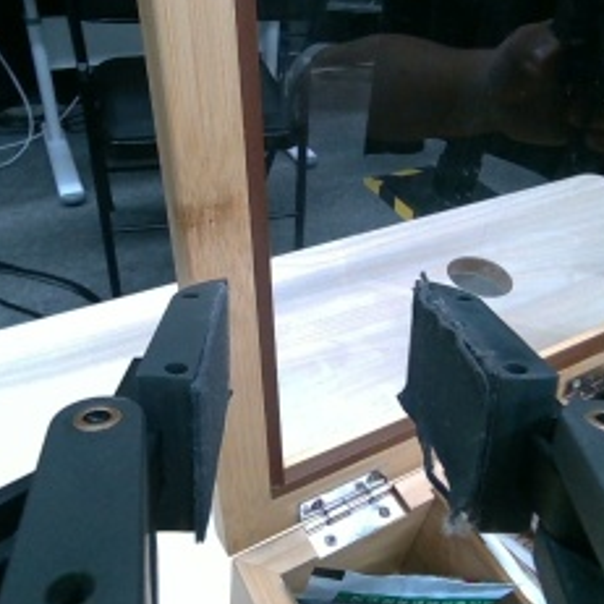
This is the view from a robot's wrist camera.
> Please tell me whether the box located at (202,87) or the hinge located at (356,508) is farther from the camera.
My answer is the hinge.
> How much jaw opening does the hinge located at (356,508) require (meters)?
Around 0.018 meters across.
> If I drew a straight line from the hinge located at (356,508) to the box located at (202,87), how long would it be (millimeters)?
They're about 152 millimeters apart.
